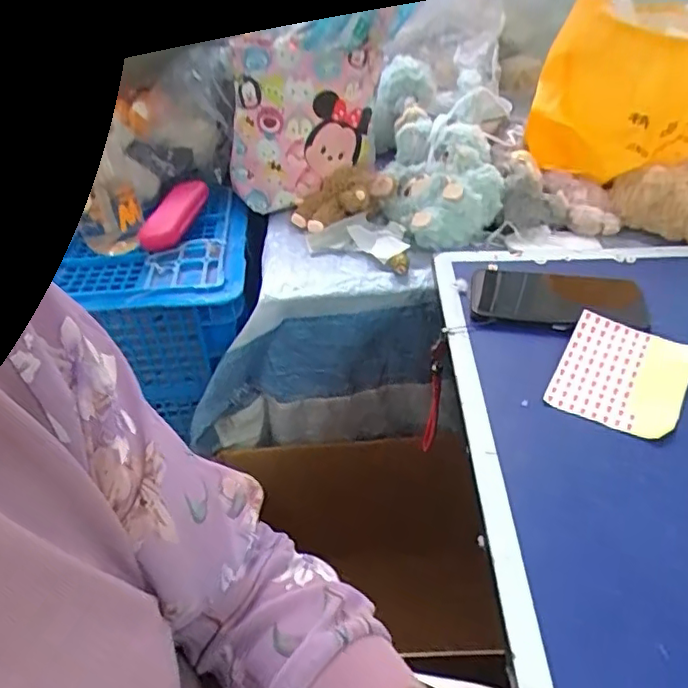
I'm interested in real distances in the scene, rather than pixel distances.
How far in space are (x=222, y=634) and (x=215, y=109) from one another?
67.8 centimetres

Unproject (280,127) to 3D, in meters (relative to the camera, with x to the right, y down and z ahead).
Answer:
(-0.077, -0.262, 0.722)

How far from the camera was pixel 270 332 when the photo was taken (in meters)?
0.69

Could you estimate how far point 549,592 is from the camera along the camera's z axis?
377 mm

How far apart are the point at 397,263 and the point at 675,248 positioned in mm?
311

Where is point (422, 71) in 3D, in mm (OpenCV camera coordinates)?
(111, -385, 843)

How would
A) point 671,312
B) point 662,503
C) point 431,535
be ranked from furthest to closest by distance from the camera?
point 431,535, point 671,312, point 662,503

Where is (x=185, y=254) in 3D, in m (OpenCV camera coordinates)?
(-0.194, -0.109, 0.730)

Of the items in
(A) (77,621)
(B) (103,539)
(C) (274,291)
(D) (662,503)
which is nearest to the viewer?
(A) (77,621)

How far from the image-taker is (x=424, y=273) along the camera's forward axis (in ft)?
2.21

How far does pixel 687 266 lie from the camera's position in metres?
0.65

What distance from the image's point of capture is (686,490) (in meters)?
0.42

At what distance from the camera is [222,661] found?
34.6cm

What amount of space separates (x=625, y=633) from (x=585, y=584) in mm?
34

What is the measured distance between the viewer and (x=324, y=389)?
74.6 cm

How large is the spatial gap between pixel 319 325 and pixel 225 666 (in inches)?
15.68

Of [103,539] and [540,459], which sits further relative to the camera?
[540,459]

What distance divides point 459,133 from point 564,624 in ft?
1.89

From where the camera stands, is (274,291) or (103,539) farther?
(274,291)

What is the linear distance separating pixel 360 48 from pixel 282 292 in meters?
0.29

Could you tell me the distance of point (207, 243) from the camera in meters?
0.74

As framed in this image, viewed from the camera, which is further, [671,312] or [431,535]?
[431,535]

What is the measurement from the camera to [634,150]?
2.355 ft
